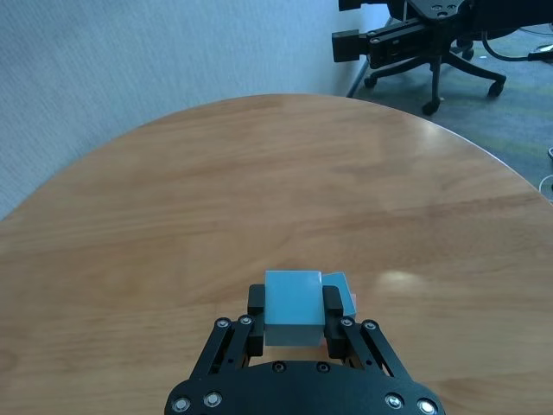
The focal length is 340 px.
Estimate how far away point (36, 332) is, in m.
0.292
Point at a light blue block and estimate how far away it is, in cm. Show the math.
Location: (295, 309)
Endpoints: (294, 271), (294, 345)
Apparent size = 345 - 271 = 74 px
Actual size ≈ 3.8 cm
Distance from the camera = focal length * actual size / apparent size = 340 * 3.8 / 74 = 17.5 cm
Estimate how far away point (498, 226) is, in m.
0.302
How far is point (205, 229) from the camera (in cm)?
34.1
